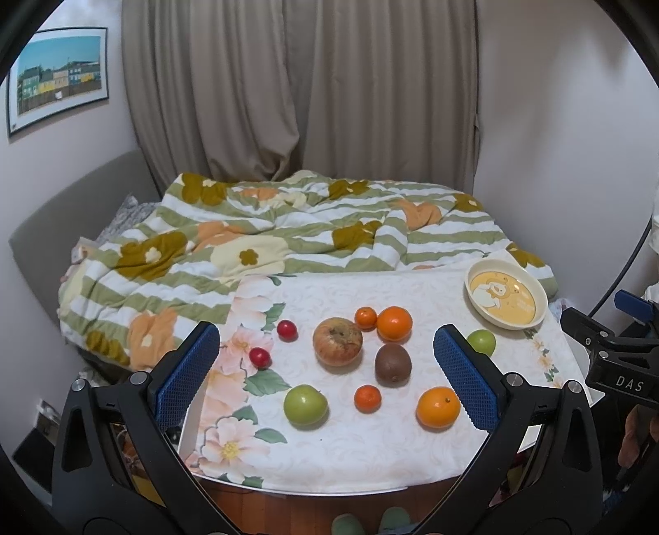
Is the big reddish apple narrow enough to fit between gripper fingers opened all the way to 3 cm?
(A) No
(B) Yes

(A)

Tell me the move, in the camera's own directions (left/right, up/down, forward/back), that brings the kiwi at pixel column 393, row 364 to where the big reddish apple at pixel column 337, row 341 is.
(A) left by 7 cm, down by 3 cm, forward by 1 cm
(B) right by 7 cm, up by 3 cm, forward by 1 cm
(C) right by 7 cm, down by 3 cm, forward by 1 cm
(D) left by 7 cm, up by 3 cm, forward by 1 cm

(D)

